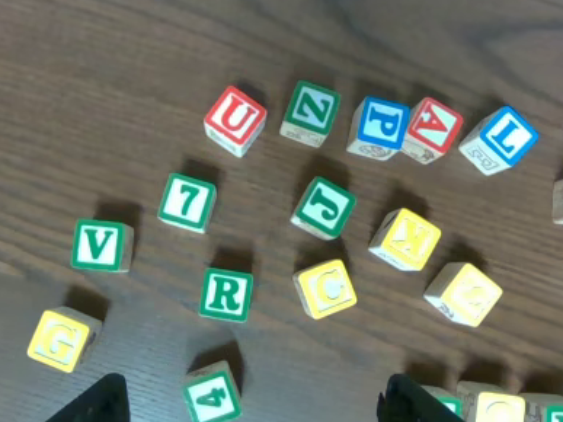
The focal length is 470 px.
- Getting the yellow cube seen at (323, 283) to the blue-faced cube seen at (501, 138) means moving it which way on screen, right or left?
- right
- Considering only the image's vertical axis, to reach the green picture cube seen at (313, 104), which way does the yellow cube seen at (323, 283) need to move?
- up
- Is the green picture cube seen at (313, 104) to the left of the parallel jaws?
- no
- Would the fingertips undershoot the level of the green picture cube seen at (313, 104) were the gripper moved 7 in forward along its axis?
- yes
